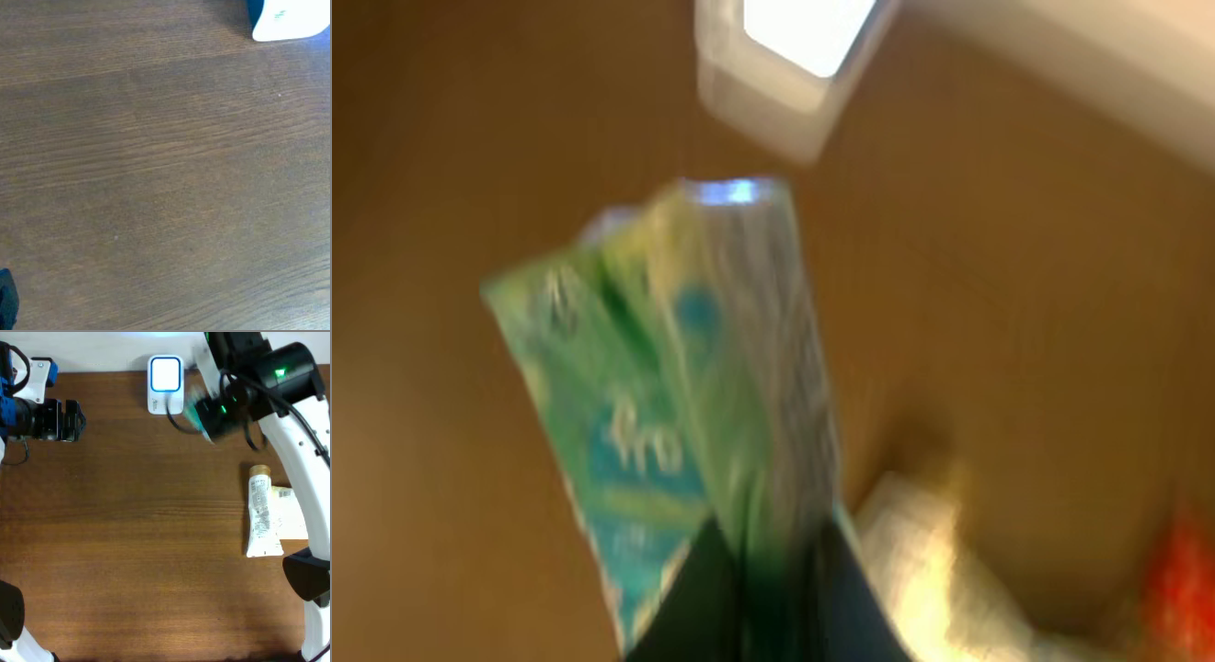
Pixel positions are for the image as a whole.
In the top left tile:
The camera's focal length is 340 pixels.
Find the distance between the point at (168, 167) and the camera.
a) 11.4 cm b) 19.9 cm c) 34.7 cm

c

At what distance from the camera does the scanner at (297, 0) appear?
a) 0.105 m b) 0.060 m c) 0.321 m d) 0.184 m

c

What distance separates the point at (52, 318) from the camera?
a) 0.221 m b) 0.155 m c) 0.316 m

c

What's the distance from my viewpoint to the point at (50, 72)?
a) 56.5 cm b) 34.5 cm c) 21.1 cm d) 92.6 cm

b

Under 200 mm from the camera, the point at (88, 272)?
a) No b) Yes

a

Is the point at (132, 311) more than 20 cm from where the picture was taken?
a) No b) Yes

b

